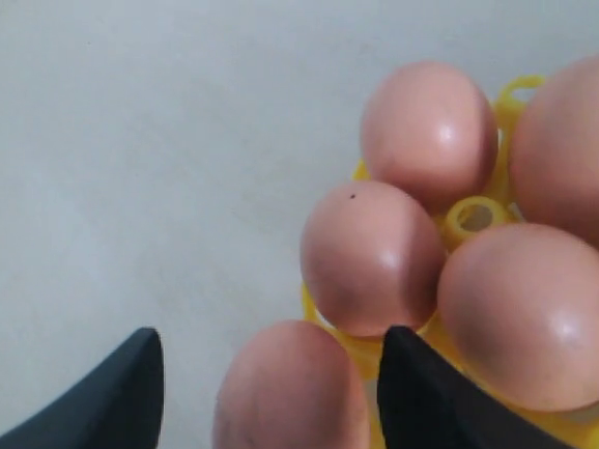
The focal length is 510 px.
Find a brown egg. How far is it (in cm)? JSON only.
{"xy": [523, 287], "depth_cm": 11.8}
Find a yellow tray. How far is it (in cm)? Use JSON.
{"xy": [488, 204], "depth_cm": 15.3}
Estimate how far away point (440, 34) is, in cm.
26.1
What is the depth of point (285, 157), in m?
0.273
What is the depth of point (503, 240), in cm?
12.8
